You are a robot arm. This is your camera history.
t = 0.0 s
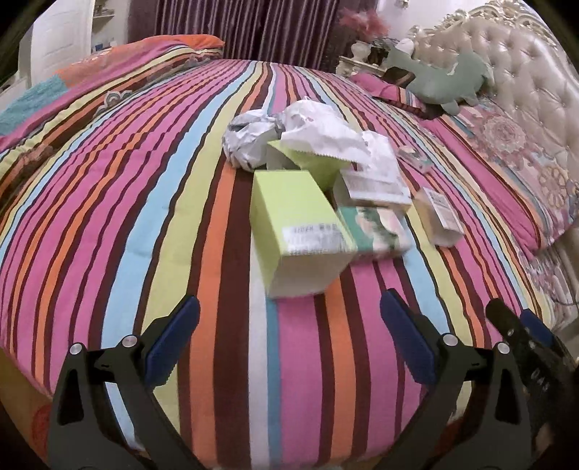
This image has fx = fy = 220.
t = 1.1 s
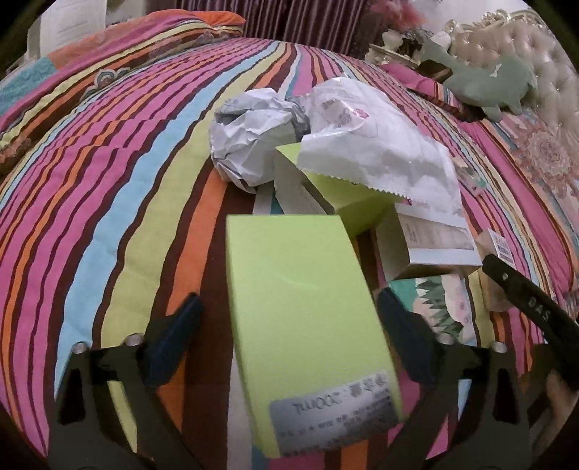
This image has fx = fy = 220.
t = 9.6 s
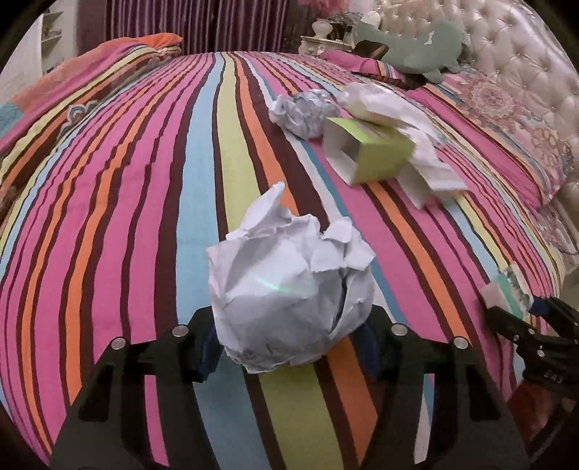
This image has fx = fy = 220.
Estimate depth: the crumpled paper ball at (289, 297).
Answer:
6.9 cm.
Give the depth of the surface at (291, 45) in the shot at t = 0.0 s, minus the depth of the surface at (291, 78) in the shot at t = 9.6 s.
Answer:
140.7 cm.
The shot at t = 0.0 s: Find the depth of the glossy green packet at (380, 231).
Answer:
19.7 cm.
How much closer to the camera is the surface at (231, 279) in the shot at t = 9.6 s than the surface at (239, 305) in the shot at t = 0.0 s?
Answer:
8.0 cm.
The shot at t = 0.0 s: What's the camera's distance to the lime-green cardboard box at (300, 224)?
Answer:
13.7 cm.
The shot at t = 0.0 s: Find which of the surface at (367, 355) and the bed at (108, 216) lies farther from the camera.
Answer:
The bed at (108, 216).
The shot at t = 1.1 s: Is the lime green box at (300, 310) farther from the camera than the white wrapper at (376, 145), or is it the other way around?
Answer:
The white wrapper.
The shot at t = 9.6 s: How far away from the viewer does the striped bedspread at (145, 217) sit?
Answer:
14.7 cm.
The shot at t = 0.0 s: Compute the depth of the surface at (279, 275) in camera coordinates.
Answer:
13.9 cm.
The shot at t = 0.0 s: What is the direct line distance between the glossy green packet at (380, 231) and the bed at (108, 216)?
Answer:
27.5 cm.
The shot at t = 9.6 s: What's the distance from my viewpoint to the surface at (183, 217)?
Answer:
15.2 cm.
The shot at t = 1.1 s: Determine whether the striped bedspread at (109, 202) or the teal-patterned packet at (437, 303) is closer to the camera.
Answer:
The teal-patterned packet.
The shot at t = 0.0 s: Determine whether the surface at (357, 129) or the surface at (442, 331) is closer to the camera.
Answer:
The surface at (442, 331).
